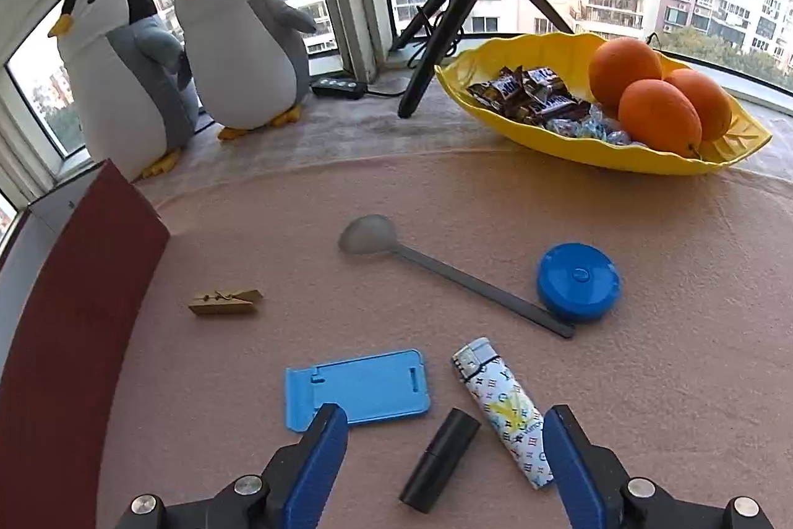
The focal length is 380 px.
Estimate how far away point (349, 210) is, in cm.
26.6
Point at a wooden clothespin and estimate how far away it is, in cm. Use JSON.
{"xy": [240, 302], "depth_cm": 22.1}
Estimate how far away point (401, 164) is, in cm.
28.6
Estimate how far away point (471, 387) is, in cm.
18.8
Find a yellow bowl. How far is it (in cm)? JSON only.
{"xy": [566, 53], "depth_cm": 31.2}
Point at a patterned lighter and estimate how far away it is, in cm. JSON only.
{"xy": [515, 419], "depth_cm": 17.6}
